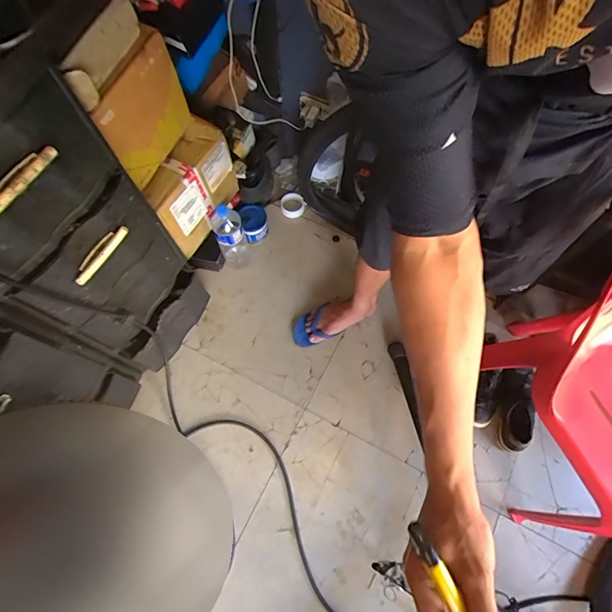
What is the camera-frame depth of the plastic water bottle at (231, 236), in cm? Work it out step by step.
Edges: (220, 204), (238, 267)
True span across the view ≈ 20.8 cm
Apparent span = √((238 - 220)² + (267 - 204)²) = 66 px
Focal length ≈ 390 px
Distance from the camera = focal length × true span / apparent span = 390 × 20.8 / 66 = 122.9 cm
